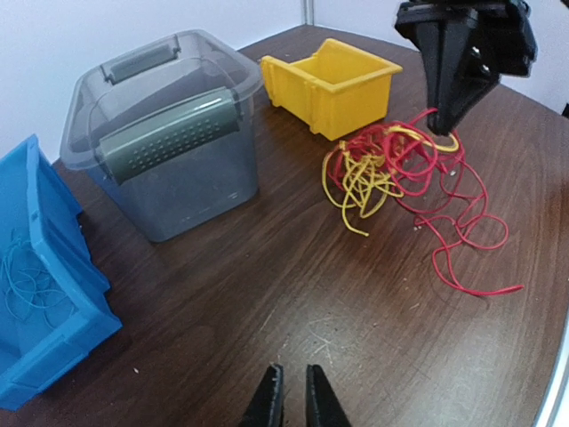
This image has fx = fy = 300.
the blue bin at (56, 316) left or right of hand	left
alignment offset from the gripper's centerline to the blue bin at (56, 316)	left: 24.5 cm; down: 9.6 cm
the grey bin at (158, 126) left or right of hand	left
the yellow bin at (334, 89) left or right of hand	right
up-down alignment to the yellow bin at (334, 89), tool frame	up: 9.4 cm
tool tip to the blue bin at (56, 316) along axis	10.6 cm
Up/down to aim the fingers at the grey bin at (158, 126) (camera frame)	up
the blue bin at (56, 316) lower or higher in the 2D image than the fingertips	higher
